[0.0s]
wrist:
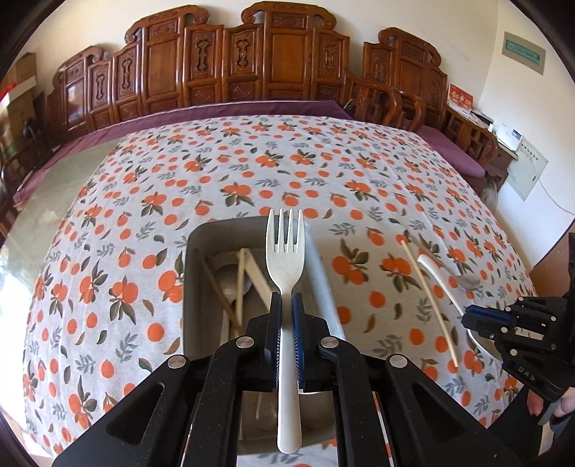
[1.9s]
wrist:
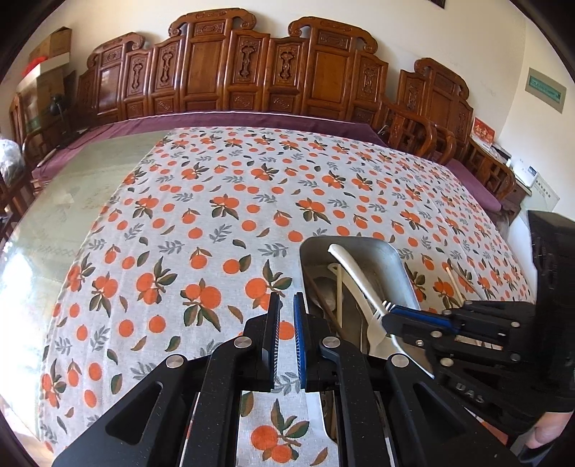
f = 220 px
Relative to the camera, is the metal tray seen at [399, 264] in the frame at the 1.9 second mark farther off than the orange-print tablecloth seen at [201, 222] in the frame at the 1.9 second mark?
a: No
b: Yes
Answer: a
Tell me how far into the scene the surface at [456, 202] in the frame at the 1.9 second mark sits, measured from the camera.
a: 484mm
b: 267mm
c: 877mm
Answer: a
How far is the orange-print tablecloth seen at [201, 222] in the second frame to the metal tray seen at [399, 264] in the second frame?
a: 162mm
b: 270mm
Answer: b
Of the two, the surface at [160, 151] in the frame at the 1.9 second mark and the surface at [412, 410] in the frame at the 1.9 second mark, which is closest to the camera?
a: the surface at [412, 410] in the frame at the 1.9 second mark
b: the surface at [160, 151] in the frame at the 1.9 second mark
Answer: a
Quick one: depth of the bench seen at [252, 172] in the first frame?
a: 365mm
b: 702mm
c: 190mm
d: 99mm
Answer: a
